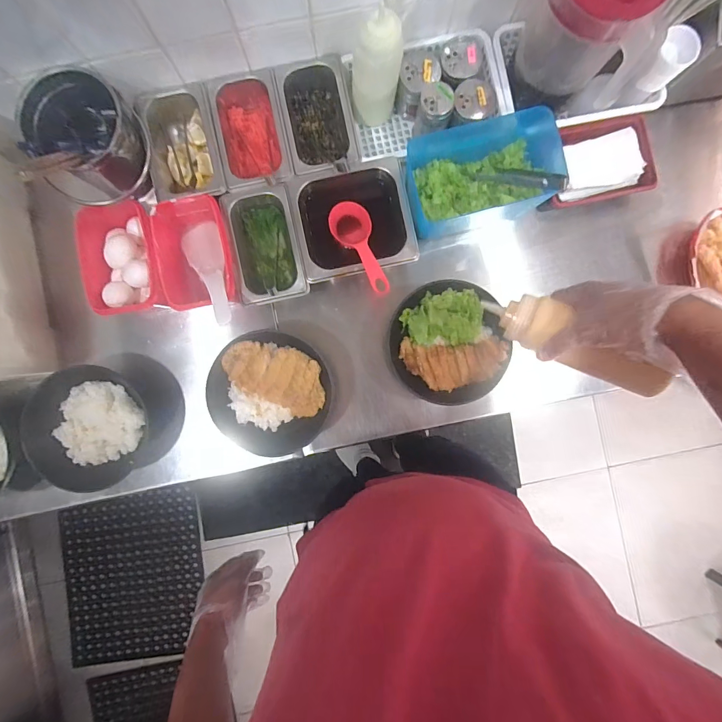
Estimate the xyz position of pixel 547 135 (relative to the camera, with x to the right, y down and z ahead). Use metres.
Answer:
(0.268, -0.324, 0.555)

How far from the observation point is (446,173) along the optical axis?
0.61 metres

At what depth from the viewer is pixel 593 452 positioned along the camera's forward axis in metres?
1.42

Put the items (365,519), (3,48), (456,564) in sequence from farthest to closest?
(3,48), (365,519), (456,564)

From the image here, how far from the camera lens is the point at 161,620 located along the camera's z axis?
1.42 m

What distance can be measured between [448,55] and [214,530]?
1.50m

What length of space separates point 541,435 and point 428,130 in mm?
1233

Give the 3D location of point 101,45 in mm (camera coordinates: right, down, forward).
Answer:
(-336, -408, 499)

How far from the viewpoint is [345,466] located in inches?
53.19

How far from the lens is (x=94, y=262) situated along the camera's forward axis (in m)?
0.56

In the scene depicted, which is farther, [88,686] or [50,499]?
[88,686]

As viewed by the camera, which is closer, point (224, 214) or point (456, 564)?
point (456, 564)

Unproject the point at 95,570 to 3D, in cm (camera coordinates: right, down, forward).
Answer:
(-95.4, 75.3, 138.5)

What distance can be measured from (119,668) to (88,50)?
5.878 feet

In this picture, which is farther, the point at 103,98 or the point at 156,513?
the point at 156,513

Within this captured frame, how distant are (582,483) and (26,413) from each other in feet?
5.30

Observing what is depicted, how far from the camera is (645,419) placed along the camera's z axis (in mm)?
1434

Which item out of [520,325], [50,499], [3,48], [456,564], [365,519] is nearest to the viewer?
[456,564]

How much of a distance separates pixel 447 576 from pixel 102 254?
2.057ft

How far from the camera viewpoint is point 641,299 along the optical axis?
0.36 metres

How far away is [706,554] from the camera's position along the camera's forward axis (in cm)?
137.2

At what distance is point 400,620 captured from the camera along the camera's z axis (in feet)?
0.82

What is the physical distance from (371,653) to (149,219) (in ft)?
1.93
